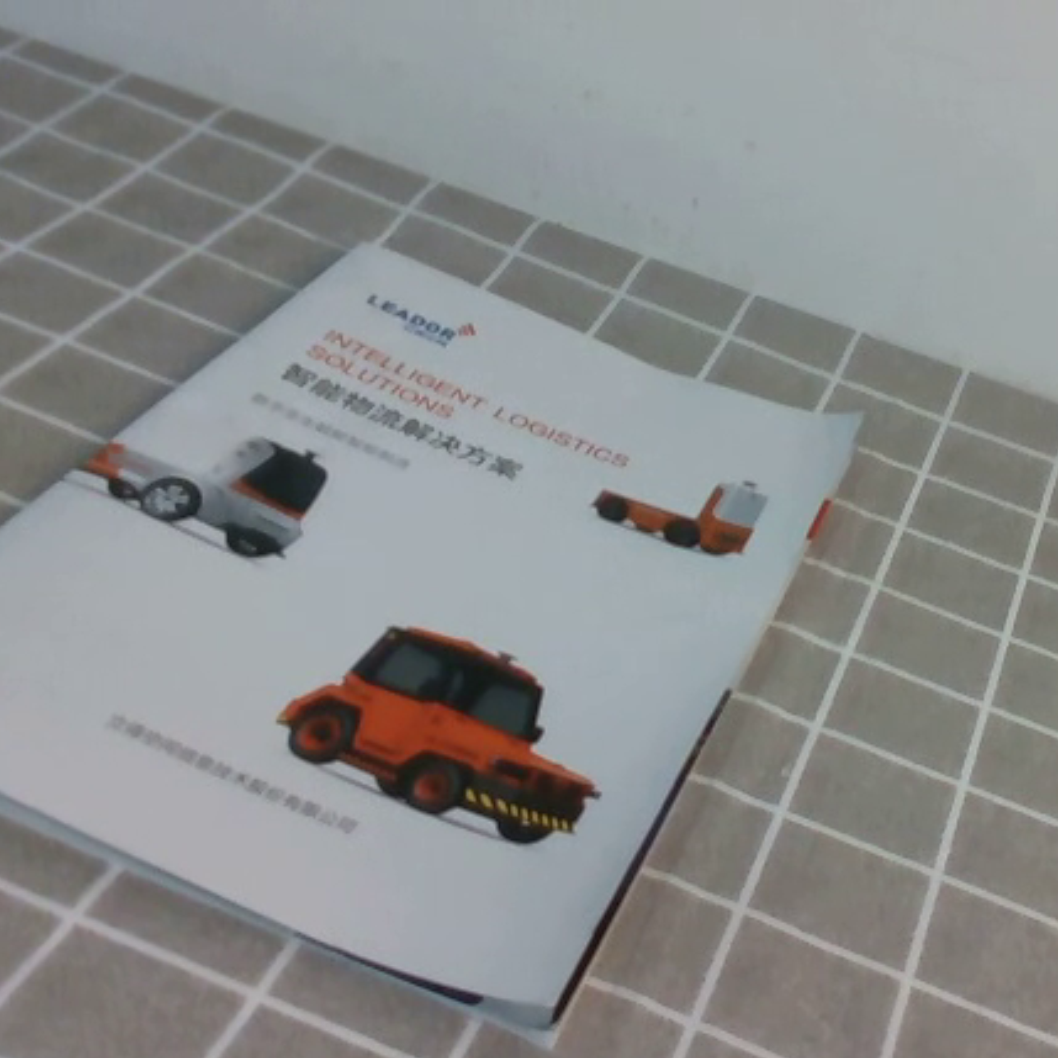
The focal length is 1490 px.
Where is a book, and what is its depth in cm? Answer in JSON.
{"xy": [371, 642], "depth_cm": 44.0}
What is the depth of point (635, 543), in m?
0.502
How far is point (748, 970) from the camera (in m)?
0.388
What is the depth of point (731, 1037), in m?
0.372
